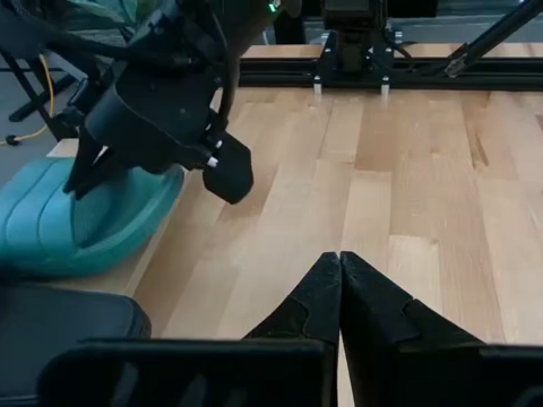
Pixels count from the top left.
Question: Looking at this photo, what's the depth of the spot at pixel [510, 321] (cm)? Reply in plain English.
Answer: Roughly 27.7 centimetres from the viewpoint.

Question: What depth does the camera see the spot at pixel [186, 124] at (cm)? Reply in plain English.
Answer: 20.4 centimetres, roughly.

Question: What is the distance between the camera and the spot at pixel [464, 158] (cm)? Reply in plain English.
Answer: Approximately 43.1 centimetres.

